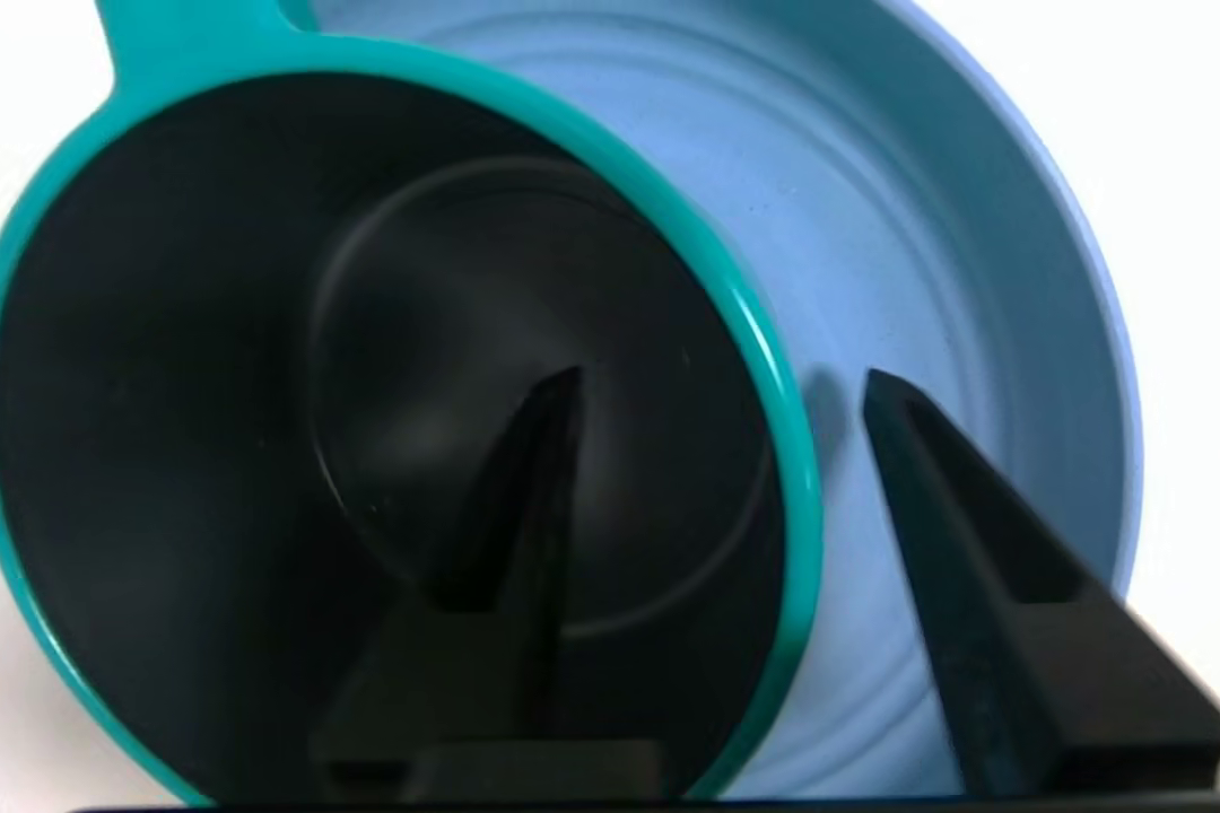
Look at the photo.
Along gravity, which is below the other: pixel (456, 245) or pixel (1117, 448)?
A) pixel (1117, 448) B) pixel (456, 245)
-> A) pixel (1117, 448)
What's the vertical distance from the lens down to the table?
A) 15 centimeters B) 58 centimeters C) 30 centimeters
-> A) 15 centimeters
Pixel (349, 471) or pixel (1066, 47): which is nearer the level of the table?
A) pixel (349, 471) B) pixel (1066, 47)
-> B) pixel (1066, 47)
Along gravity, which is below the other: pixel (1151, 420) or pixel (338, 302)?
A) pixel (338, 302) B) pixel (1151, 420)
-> B) pixel (1151, 420)
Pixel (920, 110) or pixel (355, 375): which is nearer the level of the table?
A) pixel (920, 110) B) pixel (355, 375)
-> A) pixel (920, 110)
